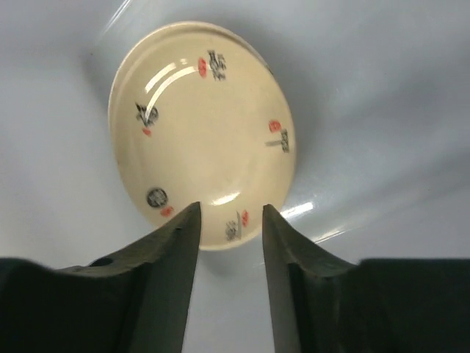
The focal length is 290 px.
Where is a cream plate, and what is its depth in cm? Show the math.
Pixel: (201, 128)
Opposite edges: (175, 23), (231, 247)
Span in pixels = sqrt((231 - 175)**2 + (247 - 23)**2) = 231 px
Actual span ~ 16.0 cm
Distance from the camera = focal length * actual span / span in pixels = 290 * 16.0 / 231 = 20.1 cm
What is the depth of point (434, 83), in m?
0.17
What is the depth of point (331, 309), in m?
0.04
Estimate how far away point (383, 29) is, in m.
0.17
